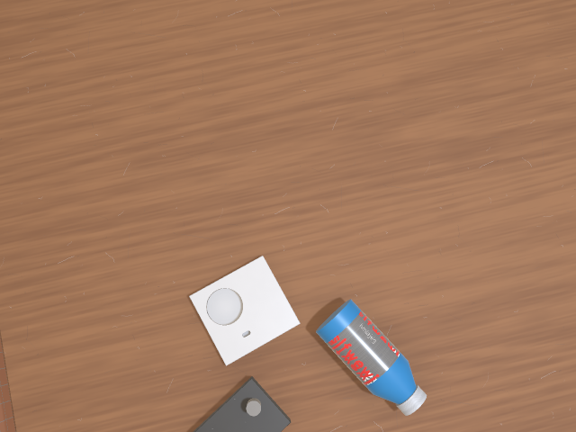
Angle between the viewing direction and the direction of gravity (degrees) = 9
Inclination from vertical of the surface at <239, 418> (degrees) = 90
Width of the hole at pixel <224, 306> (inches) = 1.5
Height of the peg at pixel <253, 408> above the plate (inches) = 0.7
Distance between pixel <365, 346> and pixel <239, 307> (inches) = 5.5
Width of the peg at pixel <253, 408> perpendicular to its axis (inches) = 0.6
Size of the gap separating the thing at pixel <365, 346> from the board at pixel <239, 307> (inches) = 0.7
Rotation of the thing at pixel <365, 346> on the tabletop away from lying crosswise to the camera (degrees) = 47
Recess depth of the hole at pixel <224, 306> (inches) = 0.3
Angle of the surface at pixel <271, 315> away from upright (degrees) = 90
